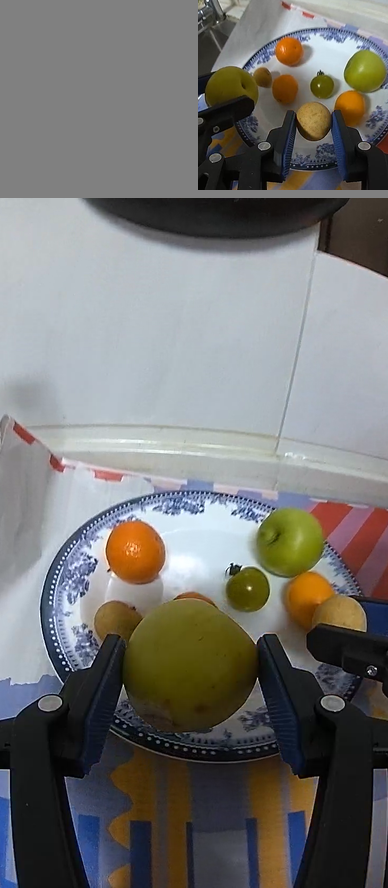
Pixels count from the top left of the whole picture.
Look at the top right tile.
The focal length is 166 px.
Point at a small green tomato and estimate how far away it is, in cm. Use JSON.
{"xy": [322, 86], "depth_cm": 18.3}
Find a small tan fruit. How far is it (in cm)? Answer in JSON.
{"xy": [314, 121], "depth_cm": 10.9}
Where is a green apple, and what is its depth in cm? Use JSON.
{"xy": [365, 70], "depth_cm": 16.7}
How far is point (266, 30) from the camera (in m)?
0.289
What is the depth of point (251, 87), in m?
0.142
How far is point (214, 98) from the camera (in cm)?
12.0
